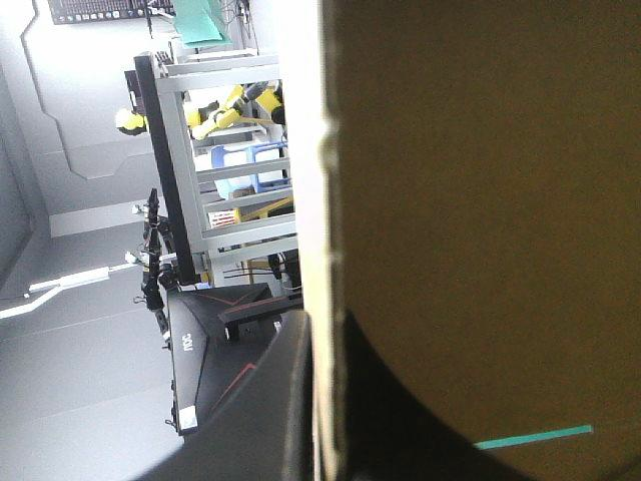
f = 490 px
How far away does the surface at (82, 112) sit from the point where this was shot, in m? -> 5.077 meters.
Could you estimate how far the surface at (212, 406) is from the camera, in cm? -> It's 136.6 centimeters away.
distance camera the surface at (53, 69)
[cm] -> Estimated at 487.5 centimeters.
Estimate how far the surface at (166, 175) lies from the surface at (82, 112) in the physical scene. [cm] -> Around 398.1 centimeters.
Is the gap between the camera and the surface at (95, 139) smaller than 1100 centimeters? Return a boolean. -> True
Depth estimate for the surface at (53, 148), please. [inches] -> Roughly 203.0 inches.
